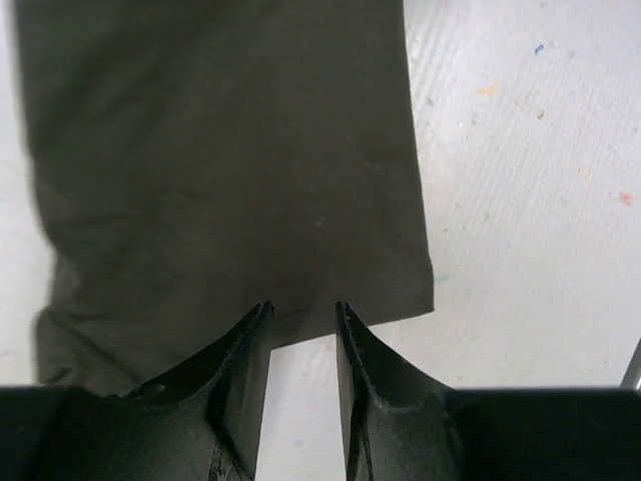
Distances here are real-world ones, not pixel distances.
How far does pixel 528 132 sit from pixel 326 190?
0.360 ft

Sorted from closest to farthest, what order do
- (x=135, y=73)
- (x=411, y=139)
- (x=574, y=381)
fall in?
1. (x=135, y=73)
2. (x=411, y=139)
3. (x=574, y=381)

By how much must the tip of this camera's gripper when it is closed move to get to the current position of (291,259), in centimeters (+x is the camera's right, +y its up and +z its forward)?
(-0.8, 1.7, 3.2)

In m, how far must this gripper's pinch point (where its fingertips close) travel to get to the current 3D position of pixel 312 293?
0.037

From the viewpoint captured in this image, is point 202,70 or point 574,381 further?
point 574,381

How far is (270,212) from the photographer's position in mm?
175

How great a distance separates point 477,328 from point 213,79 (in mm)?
180

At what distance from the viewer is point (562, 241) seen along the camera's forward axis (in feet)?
0.695

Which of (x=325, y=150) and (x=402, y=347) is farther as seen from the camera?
(x=402, y=347)

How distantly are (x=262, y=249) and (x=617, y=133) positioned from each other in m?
0.195

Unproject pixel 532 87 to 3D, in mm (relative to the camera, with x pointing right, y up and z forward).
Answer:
(102, 78, 193)

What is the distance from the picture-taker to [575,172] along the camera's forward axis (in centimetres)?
20.6

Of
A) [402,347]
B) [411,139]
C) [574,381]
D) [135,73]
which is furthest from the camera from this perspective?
[574,381]

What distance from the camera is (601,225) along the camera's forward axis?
21.4 centimetres

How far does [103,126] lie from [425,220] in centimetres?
14.9

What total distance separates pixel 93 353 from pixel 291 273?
0.095 m

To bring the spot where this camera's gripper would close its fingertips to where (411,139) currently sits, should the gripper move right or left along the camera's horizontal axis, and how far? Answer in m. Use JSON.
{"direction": "right", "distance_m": 0.048}

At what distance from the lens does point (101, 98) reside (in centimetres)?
15.2

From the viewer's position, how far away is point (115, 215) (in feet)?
0.533

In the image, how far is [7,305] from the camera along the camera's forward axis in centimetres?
17.1

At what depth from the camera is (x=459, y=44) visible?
183mm

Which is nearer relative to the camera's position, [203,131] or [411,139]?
[203,131]

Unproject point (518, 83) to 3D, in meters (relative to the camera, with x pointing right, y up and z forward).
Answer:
(0.095, 0.079, 0.191)

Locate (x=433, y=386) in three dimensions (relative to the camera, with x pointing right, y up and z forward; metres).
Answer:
(0.021, -0.028, 0.075)

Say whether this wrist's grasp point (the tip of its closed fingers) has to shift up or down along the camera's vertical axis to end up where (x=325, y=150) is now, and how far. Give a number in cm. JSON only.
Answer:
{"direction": "up", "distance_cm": 6.6}

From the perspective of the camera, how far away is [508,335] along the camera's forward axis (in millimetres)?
217

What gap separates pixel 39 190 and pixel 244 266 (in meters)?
0.089
